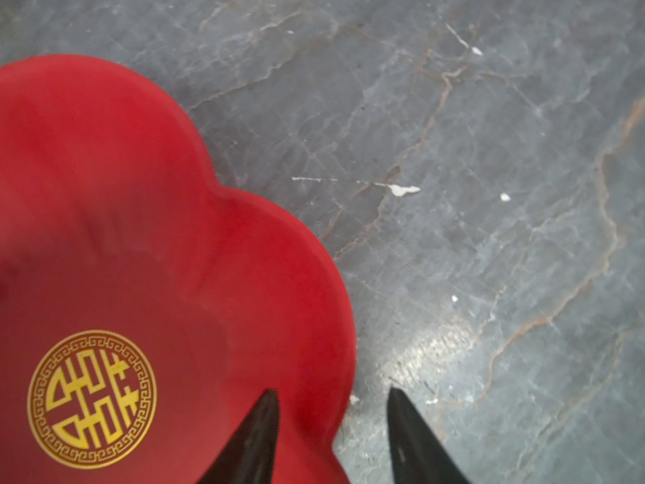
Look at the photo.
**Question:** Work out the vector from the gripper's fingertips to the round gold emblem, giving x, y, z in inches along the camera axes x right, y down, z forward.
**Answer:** (-4.5, 0.7, 1.3)

